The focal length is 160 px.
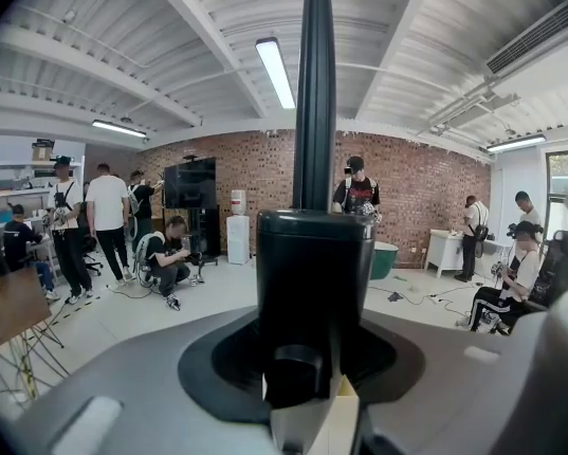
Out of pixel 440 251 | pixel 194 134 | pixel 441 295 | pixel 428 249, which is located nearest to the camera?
pixel 441 295

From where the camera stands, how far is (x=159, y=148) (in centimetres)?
299.4

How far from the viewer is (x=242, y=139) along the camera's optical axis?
2625 millimetres

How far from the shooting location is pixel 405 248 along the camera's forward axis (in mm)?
2369

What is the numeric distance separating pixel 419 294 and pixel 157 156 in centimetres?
549.3

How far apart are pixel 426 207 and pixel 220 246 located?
3.862 m

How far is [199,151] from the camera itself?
9.221 ft

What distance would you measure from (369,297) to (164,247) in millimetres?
2424

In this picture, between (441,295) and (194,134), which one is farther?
(194,134)

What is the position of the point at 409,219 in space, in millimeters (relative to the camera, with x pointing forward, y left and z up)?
(2284, -2161, 154)

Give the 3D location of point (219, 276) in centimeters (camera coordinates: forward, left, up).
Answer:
(216.6, 92.7, -69.4)

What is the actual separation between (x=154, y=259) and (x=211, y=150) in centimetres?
218.1

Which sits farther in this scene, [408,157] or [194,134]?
[194,134]

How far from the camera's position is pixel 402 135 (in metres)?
2.086

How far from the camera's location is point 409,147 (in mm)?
2093

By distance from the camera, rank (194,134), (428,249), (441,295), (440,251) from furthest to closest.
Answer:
1. (194,134)
2. (428,249)
3. (440,251)
4. (441,295)

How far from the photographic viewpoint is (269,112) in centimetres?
246.3

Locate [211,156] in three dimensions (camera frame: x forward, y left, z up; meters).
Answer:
(2.778, 1.382, 1.339)

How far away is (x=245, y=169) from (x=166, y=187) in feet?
4.397

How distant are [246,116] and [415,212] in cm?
340.5

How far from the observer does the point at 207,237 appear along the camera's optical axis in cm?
264.8

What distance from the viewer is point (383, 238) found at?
2438 millimetres

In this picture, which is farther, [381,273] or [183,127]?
[183,127]
